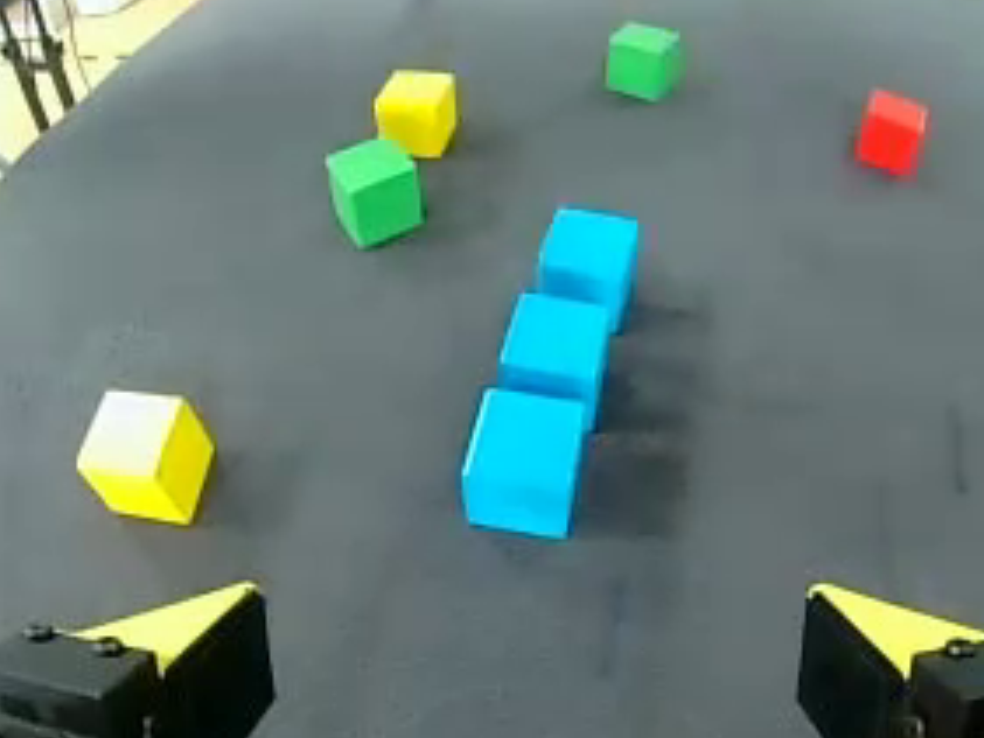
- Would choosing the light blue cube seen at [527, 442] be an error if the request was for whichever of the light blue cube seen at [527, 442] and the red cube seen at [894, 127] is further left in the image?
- No
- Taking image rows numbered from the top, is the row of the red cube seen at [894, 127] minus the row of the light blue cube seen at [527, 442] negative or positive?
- Negative
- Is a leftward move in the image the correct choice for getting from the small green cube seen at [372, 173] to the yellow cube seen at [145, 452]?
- Yes
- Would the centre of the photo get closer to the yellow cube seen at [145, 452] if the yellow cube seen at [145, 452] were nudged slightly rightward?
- Yes
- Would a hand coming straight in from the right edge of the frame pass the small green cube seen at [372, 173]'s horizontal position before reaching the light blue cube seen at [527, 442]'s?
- No
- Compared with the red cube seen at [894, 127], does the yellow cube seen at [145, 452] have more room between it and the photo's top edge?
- Yes
